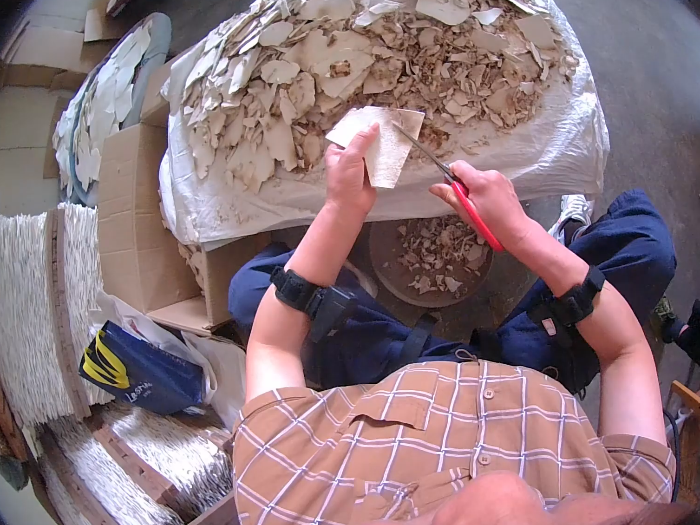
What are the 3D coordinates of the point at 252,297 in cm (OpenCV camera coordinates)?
(-13.3, 4.5, 37.0)

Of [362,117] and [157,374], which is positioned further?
[157,374]

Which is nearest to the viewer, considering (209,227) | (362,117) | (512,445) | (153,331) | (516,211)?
(512,445)

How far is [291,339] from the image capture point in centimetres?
32.5

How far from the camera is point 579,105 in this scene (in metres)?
0.292

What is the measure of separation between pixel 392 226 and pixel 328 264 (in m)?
0.422

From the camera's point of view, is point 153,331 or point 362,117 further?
point 153,331

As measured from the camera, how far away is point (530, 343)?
343mm

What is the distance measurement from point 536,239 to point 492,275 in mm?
427

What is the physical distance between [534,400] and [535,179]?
0.323 m

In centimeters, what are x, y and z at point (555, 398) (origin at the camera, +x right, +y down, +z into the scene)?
(18.7, 12.2, 18.9)

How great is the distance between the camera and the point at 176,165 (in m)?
0.582

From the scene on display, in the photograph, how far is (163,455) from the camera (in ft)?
1.969

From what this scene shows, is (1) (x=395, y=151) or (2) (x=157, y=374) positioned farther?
(2) (x=157, y=374)

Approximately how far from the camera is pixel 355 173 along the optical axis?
299 millimetres

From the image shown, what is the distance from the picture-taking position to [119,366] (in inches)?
21.52

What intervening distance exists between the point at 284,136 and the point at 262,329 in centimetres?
31.7

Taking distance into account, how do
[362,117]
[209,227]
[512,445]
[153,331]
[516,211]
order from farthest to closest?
1. [153,331]
2. [209,227]
3. [362,117]
4. [516,211]
5. [512,445]

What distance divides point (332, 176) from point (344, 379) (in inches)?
10.90

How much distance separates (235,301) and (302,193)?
0.713ft

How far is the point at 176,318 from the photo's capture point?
2.284ft

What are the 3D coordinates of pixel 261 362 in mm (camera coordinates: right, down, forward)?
(-104, 114, 305)

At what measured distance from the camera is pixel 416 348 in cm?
41.6
